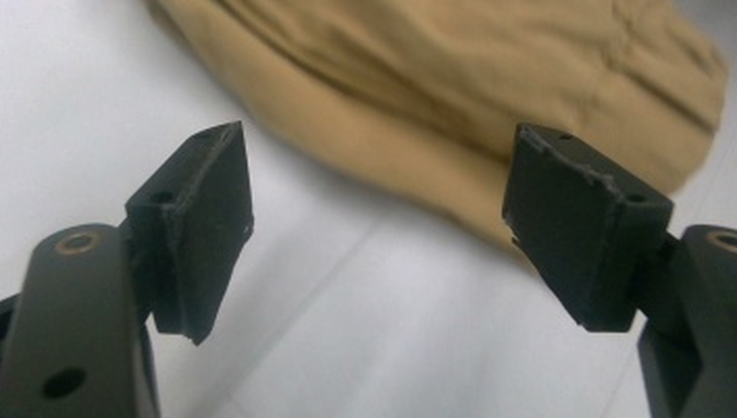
Give the depth of the surface at (284, 375) relative to the camera. -> around 13.0 centimeters
Which is further into the scene, the surface at (259, 310) or the surface at (207, 315)? -> the surface at (259, 310)
What's the range from the camera to the surface at (446, 204)? -> around 15.7 centimeters
depth of the surface at (342, 142) -> around 15.6 centimeters
Not the pixel distance, the real one: how far is the surface at (259, 310) from the surface at (446, 204)? -> around 7.1 centimeters
camera distance: the surface at (386, 55) less than the surface at (277, 346)? True or false? -> false
